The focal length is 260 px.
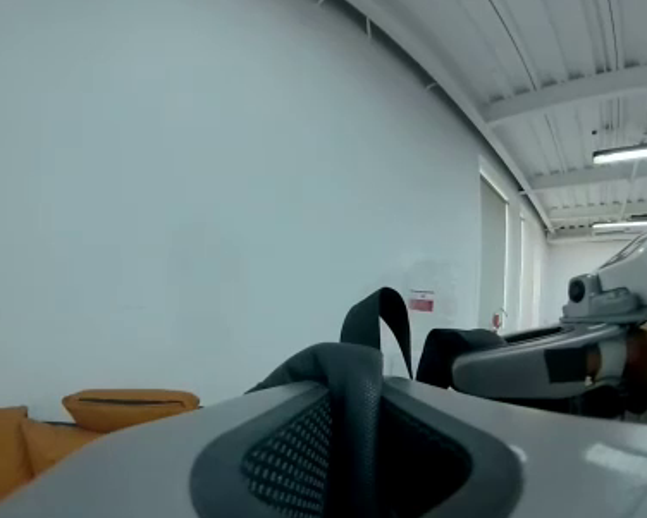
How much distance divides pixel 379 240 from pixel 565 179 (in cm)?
344.9

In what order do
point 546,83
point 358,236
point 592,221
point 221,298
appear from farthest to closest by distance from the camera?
1. point 592,221
2. point 546,83
3. point 358,236
4. point 221,298

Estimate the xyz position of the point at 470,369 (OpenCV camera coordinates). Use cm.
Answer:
(9.4, 7.3, 14.5)

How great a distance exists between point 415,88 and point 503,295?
2731mm

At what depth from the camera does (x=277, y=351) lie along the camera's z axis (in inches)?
37.72

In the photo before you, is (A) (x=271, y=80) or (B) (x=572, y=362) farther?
(A) (x=271, y=80)

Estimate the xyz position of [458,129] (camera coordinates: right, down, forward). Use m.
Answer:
(1.167, -1.148, 1.954)

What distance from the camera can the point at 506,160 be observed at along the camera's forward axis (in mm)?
2430

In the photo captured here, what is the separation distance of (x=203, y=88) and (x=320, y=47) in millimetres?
689

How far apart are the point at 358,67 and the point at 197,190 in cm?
113.3

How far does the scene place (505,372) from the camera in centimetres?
13.2

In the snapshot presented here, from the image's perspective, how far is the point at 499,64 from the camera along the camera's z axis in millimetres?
1419

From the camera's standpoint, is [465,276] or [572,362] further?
[465,276]

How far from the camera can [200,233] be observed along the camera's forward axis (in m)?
0.820

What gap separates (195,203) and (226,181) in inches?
5.27

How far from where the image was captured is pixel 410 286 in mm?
1319

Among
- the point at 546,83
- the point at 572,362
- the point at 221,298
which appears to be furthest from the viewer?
the point at 546,83

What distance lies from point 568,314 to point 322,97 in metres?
1.272

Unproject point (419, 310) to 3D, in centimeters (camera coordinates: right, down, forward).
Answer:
(46.9, 25.9, 121.8)

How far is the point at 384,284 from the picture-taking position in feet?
4.291

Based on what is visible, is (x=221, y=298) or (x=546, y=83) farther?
(x=546, y=83)

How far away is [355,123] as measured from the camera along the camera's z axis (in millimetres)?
1230

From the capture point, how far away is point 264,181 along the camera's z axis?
3.121 feet
